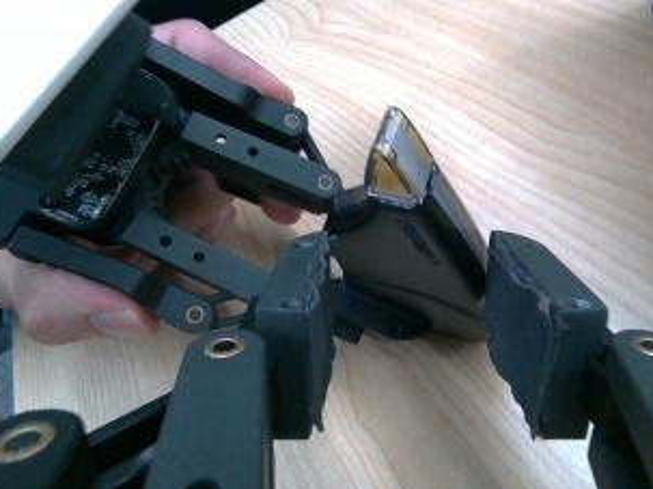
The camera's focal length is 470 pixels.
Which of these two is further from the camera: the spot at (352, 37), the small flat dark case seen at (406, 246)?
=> It would be the spot at (352, 37).
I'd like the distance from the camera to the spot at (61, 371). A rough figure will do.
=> I'd say 210 mm.
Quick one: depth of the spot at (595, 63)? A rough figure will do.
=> Estimated at 211 mm.
